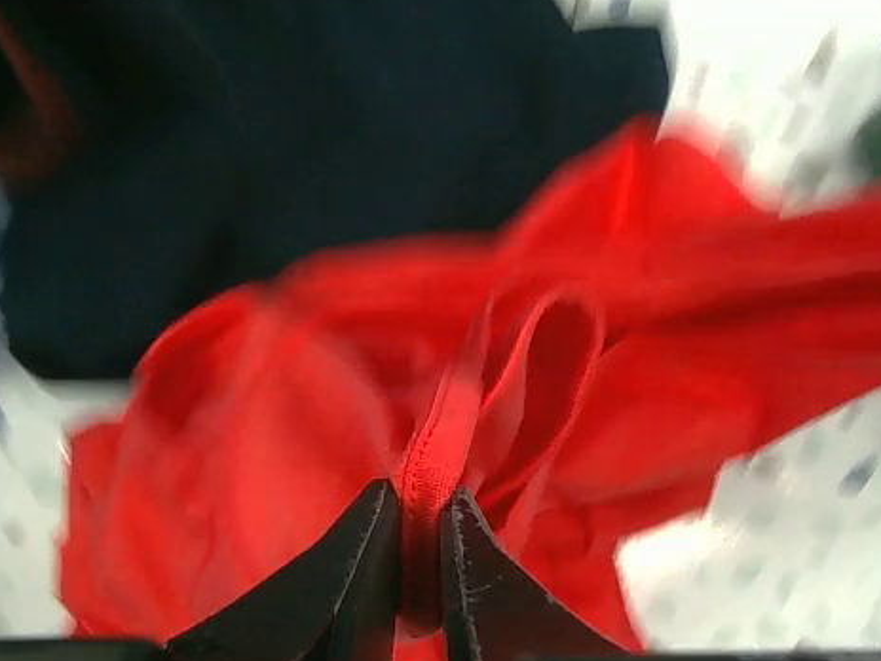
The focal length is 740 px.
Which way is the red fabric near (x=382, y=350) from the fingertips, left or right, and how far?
2.4 cm left
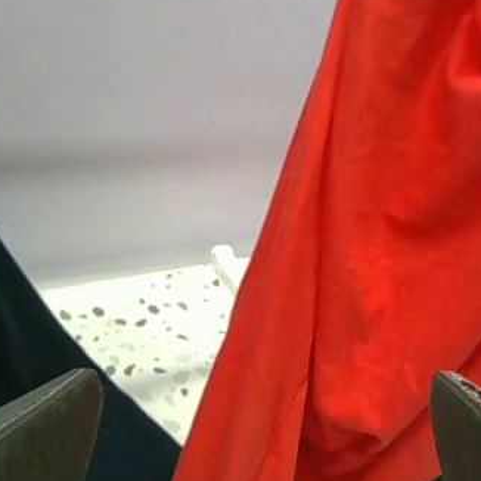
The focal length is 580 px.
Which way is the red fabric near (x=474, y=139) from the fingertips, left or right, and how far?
10.2 cm right
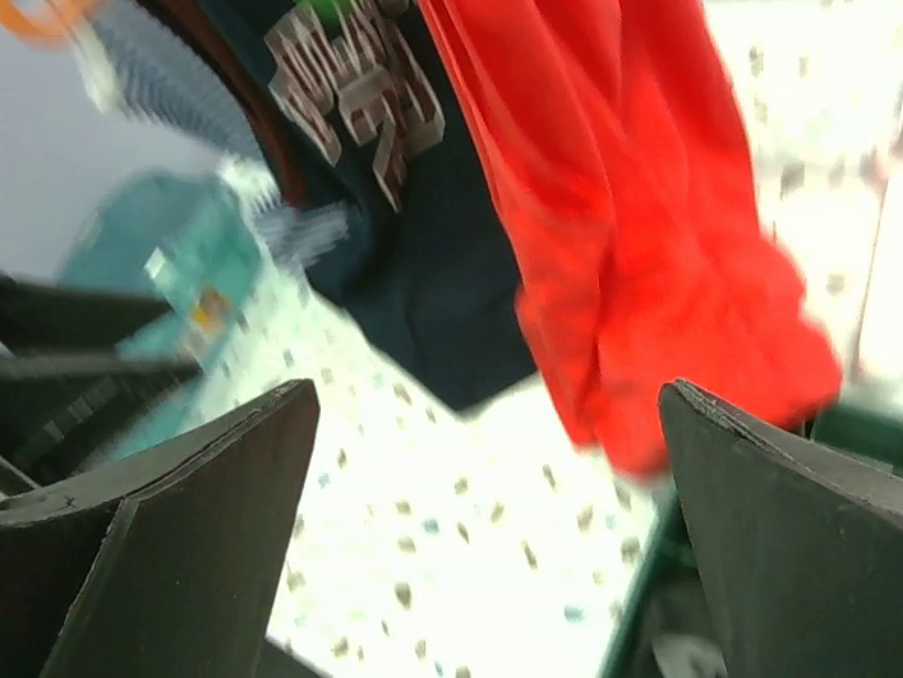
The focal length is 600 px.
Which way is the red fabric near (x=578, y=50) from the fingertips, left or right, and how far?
5.1 cm right
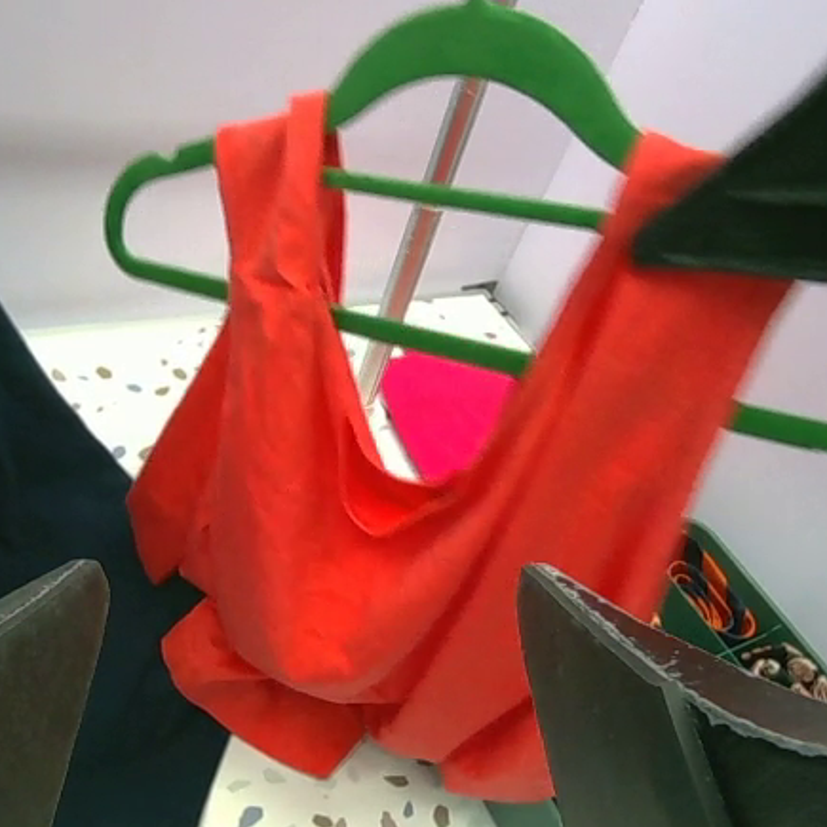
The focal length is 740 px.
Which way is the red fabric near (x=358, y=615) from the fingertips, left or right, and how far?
1.3 cm right
